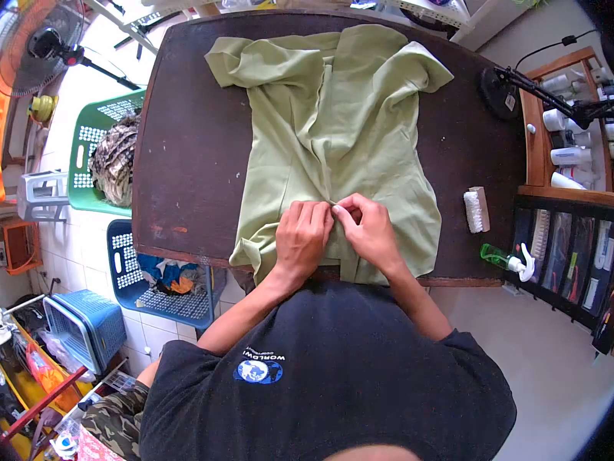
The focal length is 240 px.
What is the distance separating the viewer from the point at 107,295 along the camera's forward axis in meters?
1.149

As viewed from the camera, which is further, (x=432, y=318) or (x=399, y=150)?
(x=399, y=150)

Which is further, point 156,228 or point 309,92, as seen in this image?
point 156,228

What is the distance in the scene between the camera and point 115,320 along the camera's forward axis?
1.078m

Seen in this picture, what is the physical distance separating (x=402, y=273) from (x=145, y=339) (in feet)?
5.503

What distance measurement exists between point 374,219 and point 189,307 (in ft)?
3.044

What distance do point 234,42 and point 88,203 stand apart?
2.766 ft

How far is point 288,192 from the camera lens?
418mm

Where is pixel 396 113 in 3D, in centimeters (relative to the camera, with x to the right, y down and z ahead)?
(17.9, -22.7, 39.7)

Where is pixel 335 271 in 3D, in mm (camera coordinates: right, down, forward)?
(58, 83, 470)

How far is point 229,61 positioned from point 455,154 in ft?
1.607

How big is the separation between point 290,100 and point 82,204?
0.922 m

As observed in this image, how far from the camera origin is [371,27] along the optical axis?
13.16 inches

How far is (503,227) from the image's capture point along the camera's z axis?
41.6 cm

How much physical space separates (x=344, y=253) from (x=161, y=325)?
1351mm

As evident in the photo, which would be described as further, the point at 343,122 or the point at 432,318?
the point at 343,122

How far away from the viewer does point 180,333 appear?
1.182 m

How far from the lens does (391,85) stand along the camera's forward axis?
1.216ft

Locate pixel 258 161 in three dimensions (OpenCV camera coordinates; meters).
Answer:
(-0.086, -0.124, 0.405)

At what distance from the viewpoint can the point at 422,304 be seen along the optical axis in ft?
1.163

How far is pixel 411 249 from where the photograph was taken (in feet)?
1.442
